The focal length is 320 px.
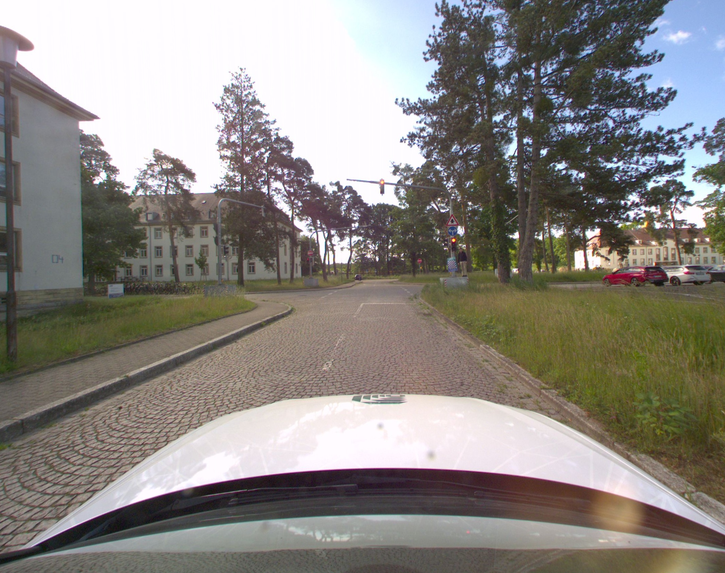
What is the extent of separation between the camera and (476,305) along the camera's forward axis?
8.97 meters

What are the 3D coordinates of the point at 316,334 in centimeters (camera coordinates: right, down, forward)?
(-115, 119, 843)

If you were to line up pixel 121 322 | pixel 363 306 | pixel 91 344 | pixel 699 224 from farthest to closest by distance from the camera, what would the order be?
pixel 699 224 → pixel 363 306 → pixel 121 322 → pixel 91 344

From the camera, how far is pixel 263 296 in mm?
26021

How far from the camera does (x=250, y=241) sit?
114ft

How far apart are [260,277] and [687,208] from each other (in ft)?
313

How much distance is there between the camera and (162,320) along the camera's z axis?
31.1 feet

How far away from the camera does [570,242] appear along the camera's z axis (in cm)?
6484

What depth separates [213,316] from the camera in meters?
11.4

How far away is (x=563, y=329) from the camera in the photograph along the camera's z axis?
4753mm

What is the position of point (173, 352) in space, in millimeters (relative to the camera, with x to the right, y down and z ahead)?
(-3832, 1316, 6822)

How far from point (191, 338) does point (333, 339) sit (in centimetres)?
356

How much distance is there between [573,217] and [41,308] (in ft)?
110

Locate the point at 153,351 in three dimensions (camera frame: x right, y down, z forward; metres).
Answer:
(-4.31, 1.31, 6.98)

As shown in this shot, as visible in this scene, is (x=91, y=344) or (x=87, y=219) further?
(x=87, y=219)

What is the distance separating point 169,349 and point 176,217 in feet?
178

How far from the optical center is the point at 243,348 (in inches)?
299

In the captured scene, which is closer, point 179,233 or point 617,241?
point 617,241

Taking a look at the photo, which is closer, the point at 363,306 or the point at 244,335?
the point at 244,335

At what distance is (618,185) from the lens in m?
18.3

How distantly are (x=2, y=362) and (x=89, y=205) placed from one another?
122 ft

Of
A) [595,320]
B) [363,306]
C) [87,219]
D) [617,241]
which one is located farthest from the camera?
[617,241]

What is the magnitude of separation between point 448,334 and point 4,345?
8737mm
